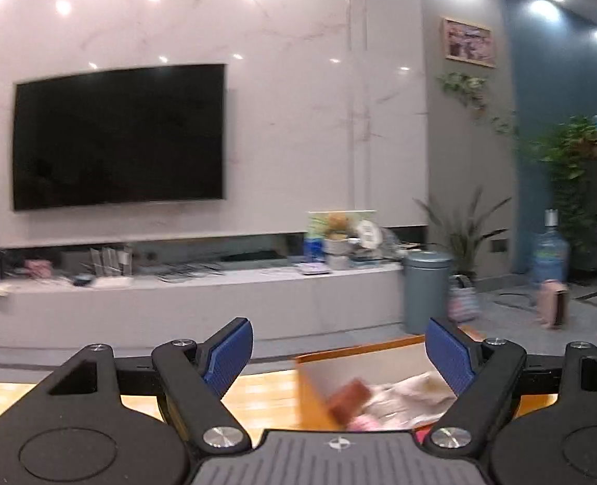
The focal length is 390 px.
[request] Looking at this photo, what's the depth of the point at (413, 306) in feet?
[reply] Seen from the camera, the point at (413, 306) lies at a depth of 6.0 ft.
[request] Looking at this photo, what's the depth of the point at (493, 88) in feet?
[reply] Seen from the camera, the point at (493, 88) lies at a depth of 7.2 ft.
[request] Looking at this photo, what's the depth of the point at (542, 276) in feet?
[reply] Seen from the camera, the point at (542, 276) lies at a depth of 7.3 ft.
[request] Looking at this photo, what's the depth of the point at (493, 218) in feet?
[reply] Seen from the camera, the point at (493, 218) lies at a depth of 7.6 ft.
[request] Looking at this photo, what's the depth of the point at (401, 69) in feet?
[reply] Seen from the camera, the point at (401, 69) lies at a depth of 6.8 ft.
